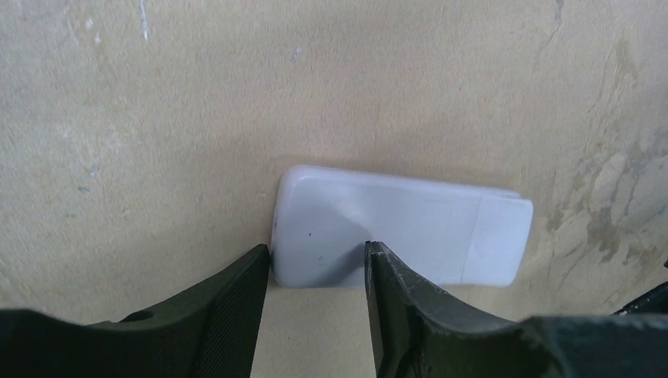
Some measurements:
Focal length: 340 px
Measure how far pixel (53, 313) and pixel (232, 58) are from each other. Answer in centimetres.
I get 12.3 cm.
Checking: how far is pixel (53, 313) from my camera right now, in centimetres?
Estimated at 13.1 cm.
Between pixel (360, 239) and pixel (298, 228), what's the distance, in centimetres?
About 2.9 cm, straight-line.
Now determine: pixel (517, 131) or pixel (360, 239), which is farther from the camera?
Pixel (517, 131) lies farther out.
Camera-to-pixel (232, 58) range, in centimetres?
It's 13.4 cm away.
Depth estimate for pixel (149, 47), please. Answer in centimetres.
About 12.3 cm from the camera.
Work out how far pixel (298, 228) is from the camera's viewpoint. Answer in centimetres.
It's about 14.1 cm away.
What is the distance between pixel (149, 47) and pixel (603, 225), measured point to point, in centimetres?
Estimated: 29.2 cm.
